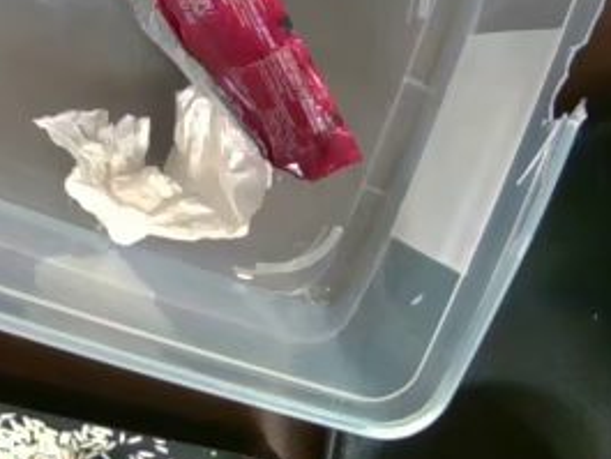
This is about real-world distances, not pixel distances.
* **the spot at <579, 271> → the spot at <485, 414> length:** 0.077 m.
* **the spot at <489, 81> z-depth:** 0.261 m.
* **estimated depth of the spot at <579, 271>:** 0.343 m.
